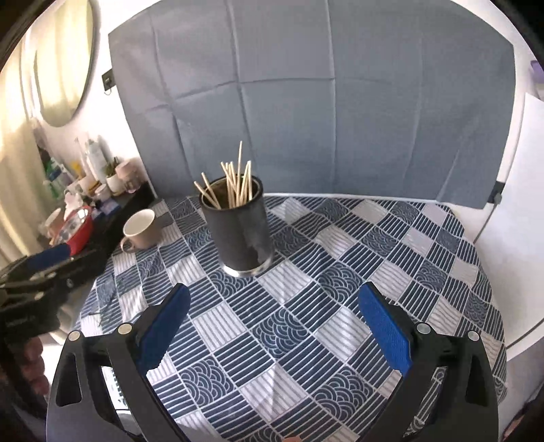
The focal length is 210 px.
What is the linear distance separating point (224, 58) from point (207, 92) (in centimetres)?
9.7

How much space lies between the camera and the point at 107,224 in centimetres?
47.8

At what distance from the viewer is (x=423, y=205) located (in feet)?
1.602

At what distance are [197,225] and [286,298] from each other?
1.018 ft

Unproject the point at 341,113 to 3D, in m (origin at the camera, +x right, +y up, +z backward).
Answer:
(0.157, 0.250, -0.398)

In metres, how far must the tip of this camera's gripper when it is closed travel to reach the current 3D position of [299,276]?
0.274

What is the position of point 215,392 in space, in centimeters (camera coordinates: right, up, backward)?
(-8.7, -25.8, -23.9)

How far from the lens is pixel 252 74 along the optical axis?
0.368 m

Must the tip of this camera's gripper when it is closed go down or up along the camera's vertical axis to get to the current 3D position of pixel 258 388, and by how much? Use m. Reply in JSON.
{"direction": "down", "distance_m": 0.207}

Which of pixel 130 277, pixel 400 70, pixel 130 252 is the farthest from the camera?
pixel 130 252

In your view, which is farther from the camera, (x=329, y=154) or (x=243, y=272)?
(x=329, y=154)

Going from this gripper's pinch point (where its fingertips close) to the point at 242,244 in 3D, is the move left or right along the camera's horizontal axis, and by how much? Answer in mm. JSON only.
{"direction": "left", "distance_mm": 50}

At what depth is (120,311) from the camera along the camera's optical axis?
1.134 feet

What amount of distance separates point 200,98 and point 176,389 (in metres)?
0.604

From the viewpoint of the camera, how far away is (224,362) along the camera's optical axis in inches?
10.93

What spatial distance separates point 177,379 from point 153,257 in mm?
303

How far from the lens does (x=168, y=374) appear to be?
257 mm

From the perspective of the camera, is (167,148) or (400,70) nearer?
(400,70)

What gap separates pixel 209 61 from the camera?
35.0cm

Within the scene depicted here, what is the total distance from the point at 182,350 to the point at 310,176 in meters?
0.493

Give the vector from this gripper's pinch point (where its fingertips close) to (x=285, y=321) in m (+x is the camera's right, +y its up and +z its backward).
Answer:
(0.023, -0.125, -0.197)

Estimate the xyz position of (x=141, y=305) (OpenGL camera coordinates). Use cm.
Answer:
(-27.6, -16.8, -35.9)

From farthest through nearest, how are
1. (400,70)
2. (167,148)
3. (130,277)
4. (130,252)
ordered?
(167,148) → (130,252) → (130,277) → (400,70)

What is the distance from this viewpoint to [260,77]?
0.370 metres

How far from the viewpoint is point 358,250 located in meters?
0.419

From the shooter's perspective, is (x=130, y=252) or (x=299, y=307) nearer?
(x=299, y=307)

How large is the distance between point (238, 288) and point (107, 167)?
63.3cm
